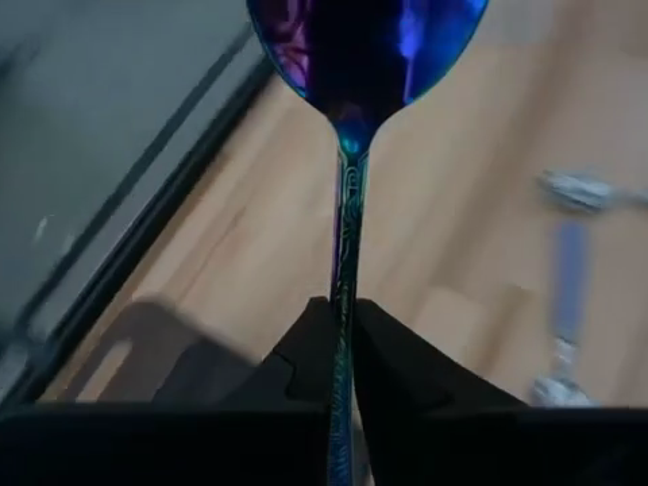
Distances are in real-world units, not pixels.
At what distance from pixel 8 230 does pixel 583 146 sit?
1.94 metres

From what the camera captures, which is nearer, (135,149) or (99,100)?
(135,149)

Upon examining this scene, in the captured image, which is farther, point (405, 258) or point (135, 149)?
point (135, 149)

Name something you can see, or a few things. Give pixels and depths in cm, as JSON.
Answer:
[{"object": "iridescent purple-blue spoon", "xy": [366, 39], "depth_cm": 8.7}]

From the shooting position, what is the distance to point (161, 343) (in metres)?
0.31

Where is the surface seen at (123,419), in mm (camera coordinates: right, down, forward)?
(-16, 14, 34)

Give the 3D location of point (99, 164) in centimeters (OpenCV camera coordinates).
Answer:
(-90.1, -31.7, 171.3)

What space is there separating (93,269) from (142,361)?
143 millimetres

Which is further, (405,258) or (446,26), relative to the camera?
(405,258)

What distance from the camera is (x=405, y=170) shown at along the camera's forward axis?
1.288ft

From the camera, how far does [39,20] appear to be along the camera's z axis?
2327 mm

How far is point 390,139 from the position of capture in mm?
412

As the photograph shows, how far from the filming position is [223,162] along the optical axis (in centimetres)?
44.5

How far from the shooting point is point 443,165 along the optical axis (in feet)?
1.27

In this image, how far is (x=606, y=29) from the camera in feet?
1.36

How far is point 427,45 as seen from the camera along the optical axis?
0.09 m

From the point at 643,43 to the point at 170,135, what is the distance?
1.59 metres

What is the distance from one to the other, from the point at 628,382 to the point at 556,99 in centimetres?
24.2
